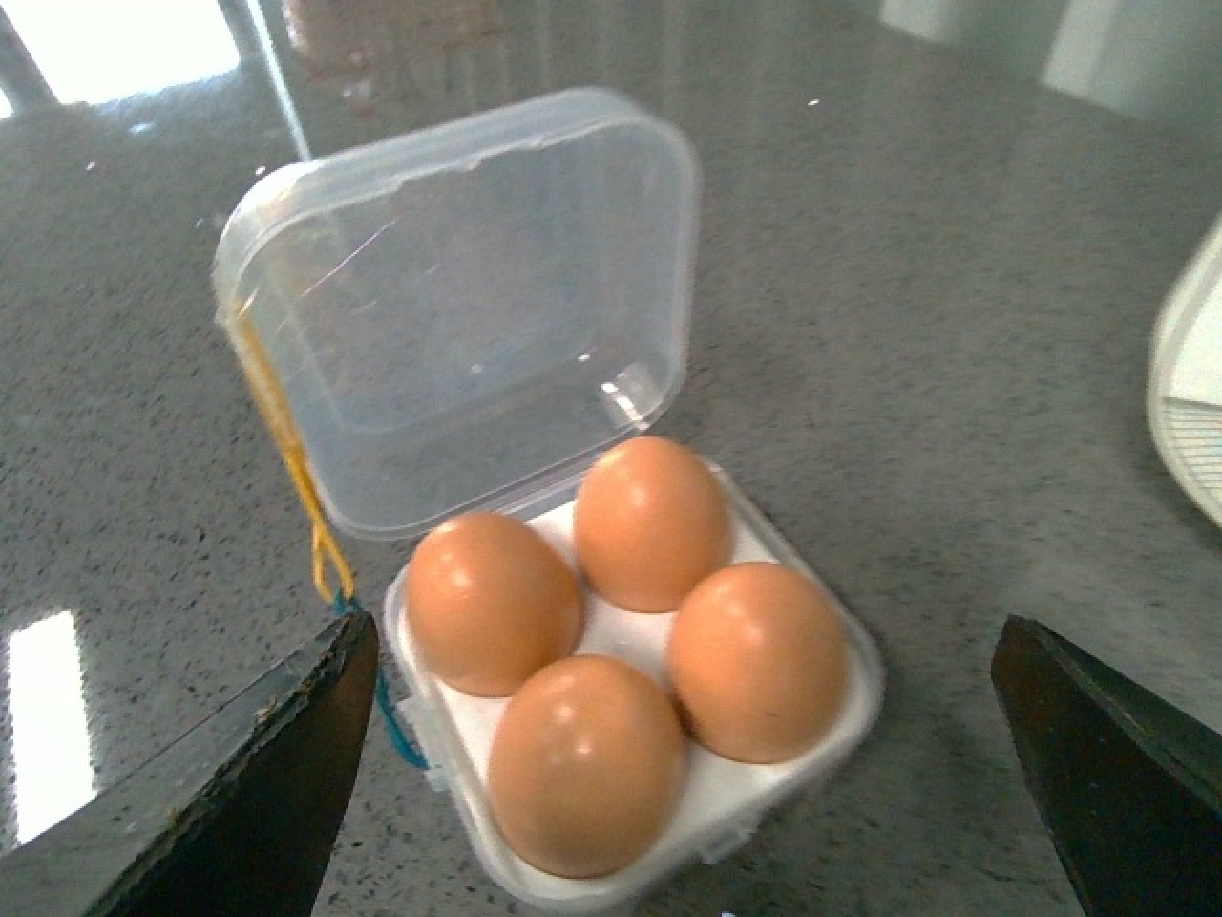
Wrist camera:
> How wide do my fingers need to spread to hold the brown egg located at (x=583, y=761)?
Around 4.1 cm.
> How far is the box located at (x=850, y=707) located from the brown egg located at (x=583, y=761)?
Around 6.6 cm.
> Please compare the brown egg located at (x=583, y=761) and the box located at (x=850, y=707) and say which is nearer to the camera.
The brown egg.
